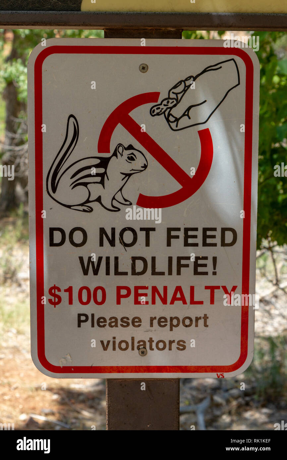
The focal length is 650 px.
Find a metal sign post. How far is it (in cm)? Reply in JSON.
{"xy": [143, 393], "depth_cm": 87.0}
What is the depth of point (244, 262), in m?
0.86
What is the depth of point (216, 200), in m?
0.85
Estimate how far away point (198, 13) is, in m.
0.82
